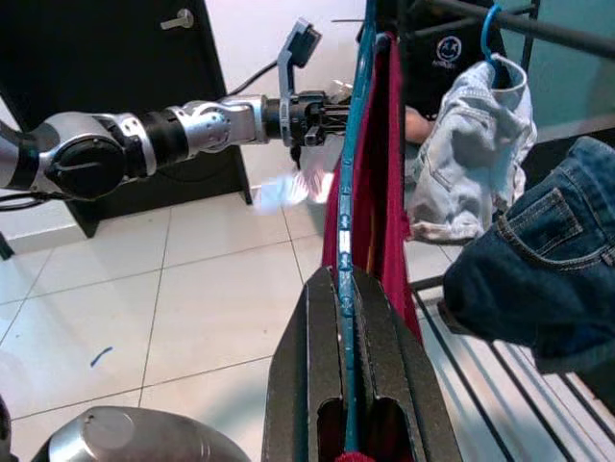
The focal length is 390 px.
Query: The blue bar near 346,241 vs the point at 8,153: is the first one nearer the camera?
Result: yes
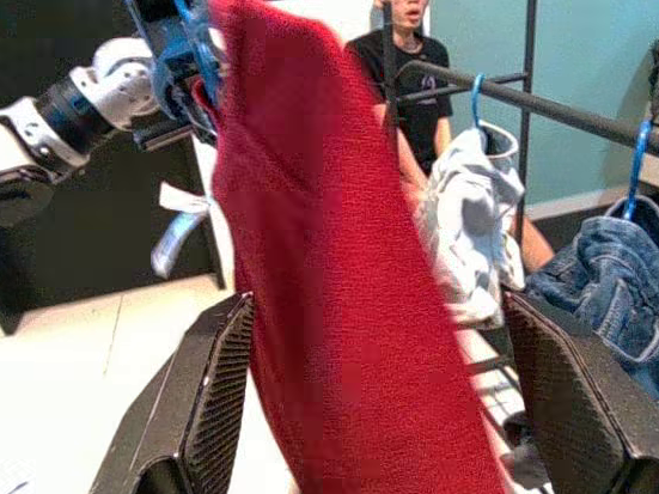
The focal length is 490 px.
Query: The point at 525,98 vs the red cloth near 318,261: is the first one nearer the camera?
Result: no
